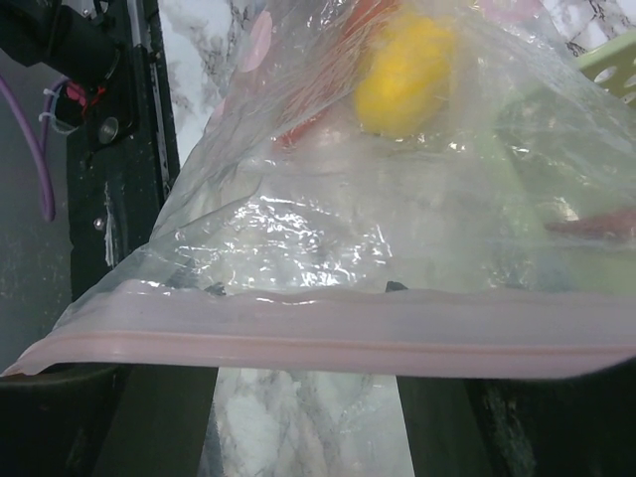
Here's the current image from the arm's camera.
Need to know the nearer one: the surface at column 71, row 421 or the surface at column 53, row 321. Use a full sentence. Of the two, the surface at column 71, row 421 and the surface at column 53, row 321, the one nearest the camera is the surface at column 71, row 421.
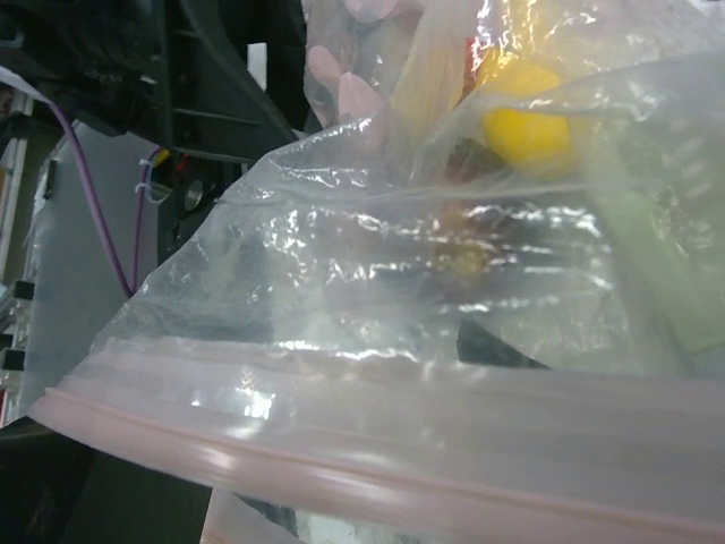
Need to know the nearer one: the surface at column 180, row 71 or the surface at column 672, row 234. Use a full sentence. Of the two, the surface at column 180, row 71 and the surface at column 672, row 234, the one nearest the camera is the surface at column 672, row 234.
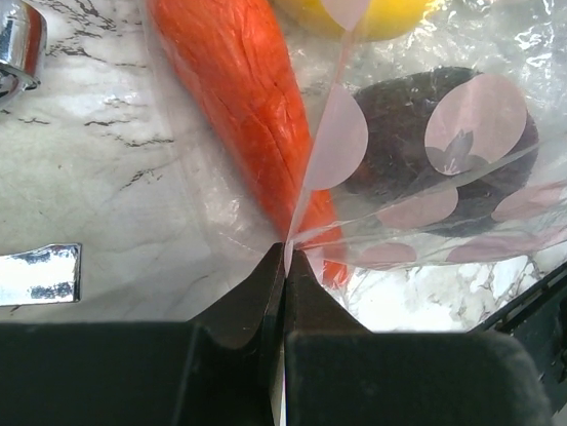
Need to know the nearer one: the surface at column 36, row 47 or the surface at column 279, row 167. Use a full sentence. Of the two, the surface at column 36, row 47 and the surface at column 279, row 167, the one nearest the camera is the surface at column 36, row 47.
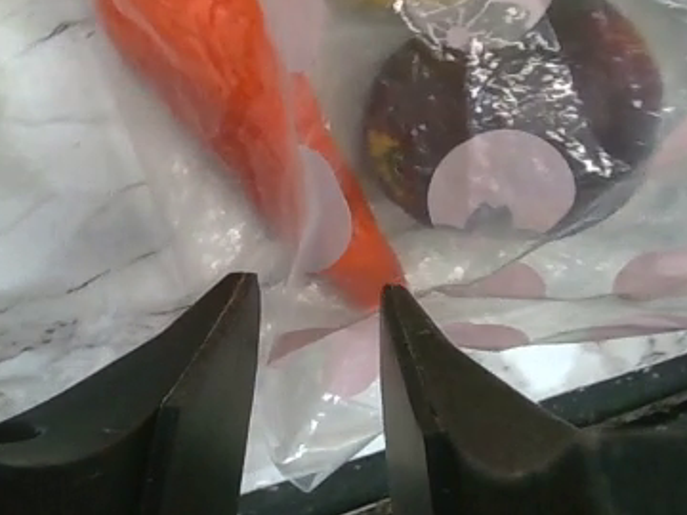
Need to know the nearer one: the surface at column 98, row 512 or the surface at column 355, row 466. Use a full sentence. Of the two, the surface at column 98, row 512 and the surface at column 355, row 466, the one nearest the camera is the surface at column 98, row 512.
